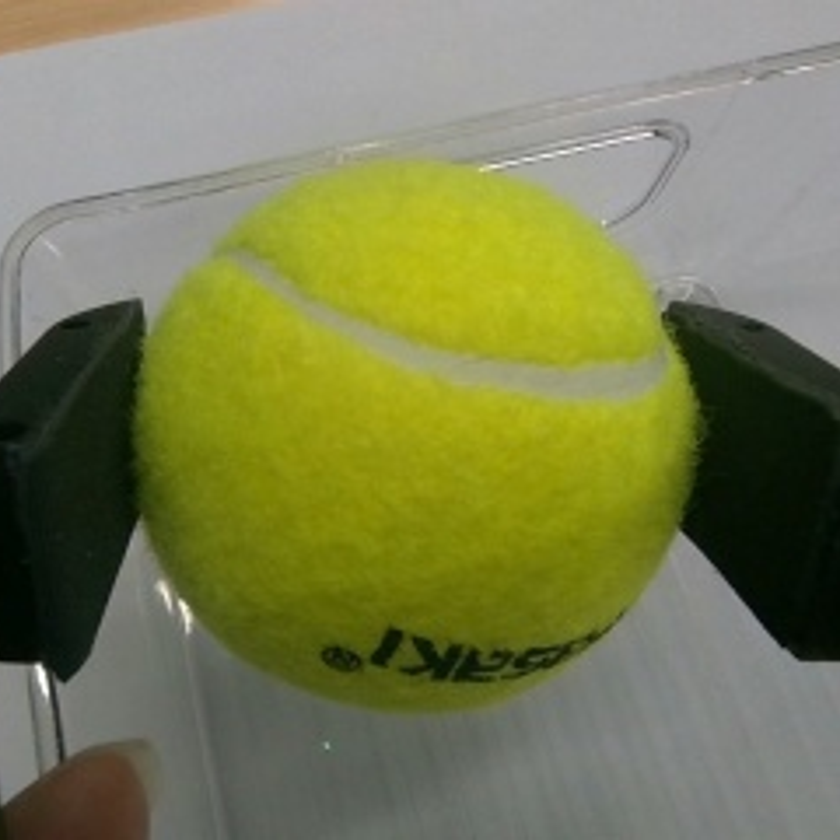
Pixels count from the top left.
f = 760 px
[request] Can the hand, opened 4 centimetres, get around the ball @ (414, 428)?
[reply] No.
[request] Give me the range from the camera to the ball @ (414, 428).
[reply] 7.7 centimetres, roughly.
